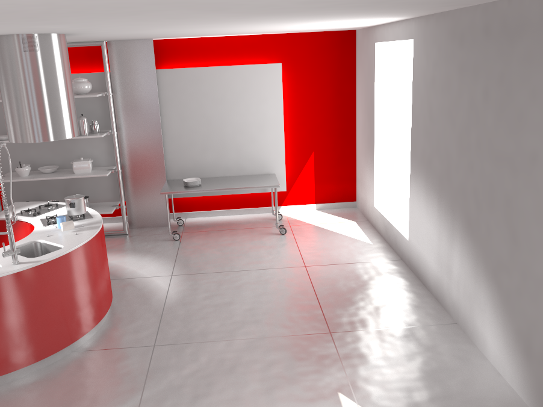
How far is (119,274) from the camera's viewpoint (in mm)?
6015

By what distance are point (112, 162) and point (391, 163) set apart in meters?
3.82

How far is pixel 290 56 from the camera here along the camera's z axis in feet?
24.8

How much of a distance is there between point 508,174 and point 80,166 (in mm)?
5311

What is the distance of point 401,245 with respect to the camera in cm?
608

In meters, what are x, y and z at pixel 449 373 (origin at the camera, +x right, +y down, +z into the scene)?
(1.31, 1.25, 3.96)

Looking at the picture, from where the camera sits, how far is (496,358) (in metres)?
3.98

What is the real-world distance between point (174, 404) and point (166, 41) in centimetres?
521

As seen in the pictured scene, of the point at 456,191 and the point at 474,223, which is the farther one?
the point at 456,191

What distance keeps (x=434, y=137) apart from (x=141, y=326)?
3.17m

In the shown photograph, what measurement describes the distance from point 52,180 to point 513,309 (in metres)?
6.14

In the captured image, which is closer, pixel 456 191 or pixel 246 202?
pixel 456 191

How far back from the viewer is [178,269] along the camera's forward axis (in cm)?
610

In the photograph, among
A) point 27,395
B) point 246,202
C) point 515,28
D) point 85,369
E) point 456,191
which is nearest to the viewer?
point 515,28

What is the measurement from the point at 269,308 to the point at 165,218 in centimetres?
308

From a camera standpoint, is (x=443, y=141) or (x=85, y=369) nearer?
(x=85, y=369)

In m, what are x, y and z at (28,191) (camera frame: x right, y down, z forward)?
(-3.43, -0.17, 7.45)

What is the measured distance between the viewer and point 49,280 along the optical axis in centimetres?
413

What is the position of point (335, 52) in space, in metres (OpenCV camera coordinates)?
(0.91, -2.14, 7.59)

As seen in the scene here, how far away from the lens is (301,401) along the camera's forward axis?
146 inches

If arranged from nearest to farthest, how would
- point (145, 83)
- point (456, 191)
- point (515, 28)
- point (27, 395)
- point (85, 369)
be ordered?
point (515, 28) → point (27, 395) → point (85, 369) → point (456, 191) → point (145, 83)

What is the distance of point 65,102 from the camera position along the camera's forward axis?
4.92 metres

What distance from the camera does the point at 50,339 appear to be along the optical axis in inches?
165
